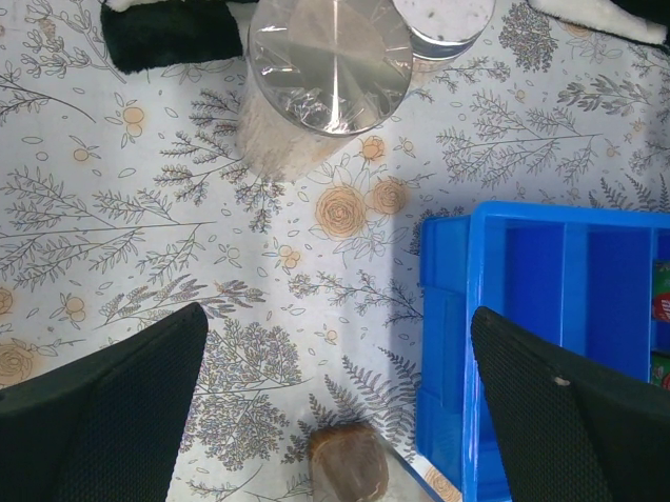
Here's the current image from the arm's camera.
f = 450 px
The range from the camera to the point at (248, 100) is 22 centimetres.
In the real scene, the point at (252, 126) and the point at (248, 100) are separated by 2 centimetres, point to point.
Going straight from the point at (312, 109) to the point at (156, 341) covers 11 centimetres.
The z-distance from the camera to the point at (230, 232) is 32 centimetres.
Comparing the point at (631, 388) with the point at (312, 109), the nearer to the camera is the point at (631, 388).
